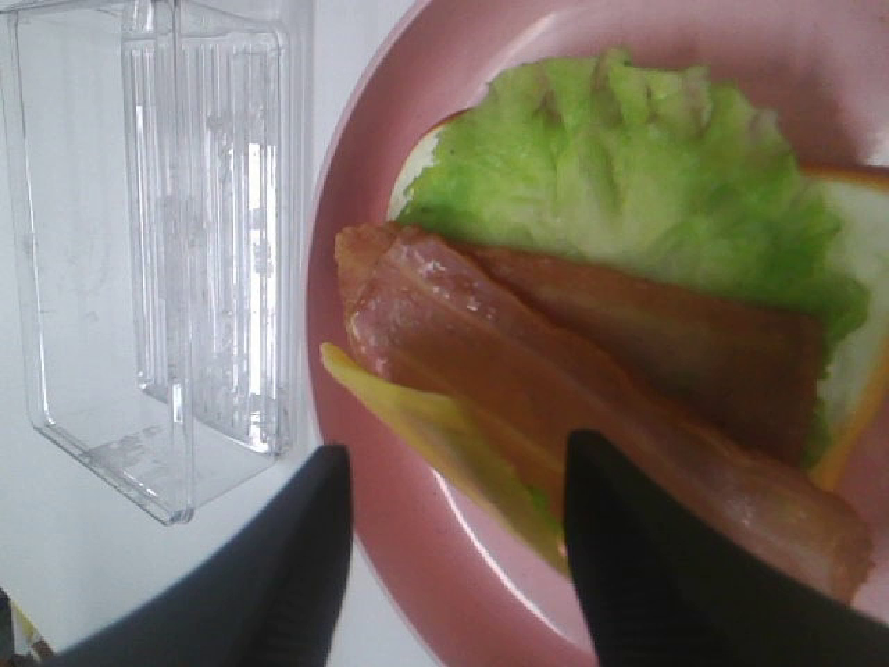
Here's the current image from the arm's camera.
[request] What is the depth gap between the gripper fingertips and the plate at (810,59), along the approach direction only?
[reply] 1.9 inches
[request] Given the wrist camera frame, should the end effector be moved up or down to point directly at the plate?
[reply] up
[request] Sideways, where's the plate compared to the fingertips?
[reply] right by 2.9 inches
